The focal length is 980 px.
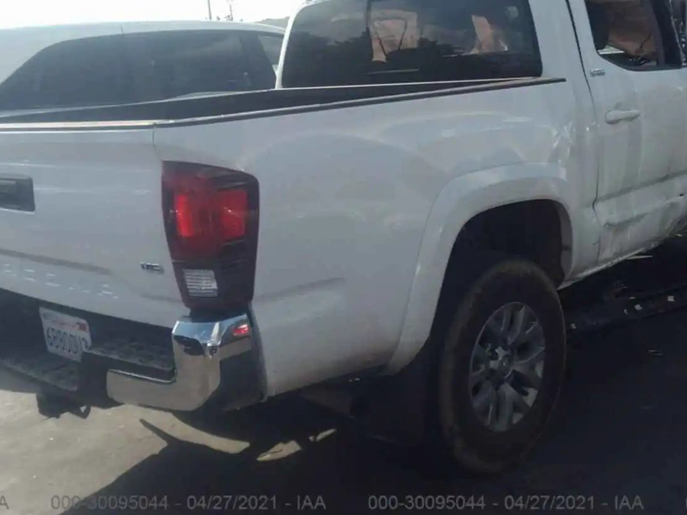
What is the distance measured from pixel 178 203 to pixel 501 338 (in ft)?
5.01

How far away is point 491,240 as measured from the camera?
4.13 meters

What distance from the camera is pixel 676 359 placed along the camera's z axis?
504 centimetres

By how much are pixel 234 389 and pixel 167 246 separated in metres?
0.47

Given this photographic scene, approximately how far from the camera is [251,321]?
116 inches

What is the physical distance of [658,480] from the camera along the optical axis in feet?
12.3

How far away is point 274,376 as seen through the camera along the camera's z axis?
3017 millimetres

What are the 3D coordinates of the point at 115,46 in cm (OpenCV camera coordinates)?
(-161, -149, 699)

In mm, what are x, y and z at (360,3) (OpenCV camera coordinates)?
(86, -1260, 4896)

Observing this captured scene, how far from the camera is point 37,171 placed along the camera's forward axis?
3.38 meters

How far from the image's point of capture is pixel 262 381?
299 cm

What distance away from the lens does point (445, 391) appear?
354 centimetres

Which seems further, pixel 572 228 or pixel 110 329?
pixel 572 228

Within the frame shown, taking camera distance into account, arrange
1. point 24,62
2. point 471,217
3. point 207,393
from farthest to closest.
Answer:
point 24,62 → point 471,217 → point 207,393

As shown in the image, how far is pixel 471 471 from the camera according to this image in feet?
12.3

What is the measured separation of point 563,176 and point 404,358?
1.13 m

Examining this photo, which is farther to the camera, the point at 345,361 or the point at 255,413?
the point at 255,413

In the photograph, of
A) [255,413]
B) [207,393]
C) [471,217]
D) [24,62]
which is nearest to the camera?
[207,393]

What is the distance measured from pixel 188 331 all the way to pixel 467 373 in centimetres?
118

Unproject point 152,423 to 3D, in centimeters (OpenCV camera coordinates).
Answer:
(-91, 79, 467)

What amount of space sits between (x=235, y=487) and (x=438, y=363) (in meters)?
1.06

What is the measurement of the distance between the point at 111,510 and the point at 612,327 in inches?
99.3

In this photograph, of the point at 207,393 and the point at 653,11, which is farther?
the point at 653,11
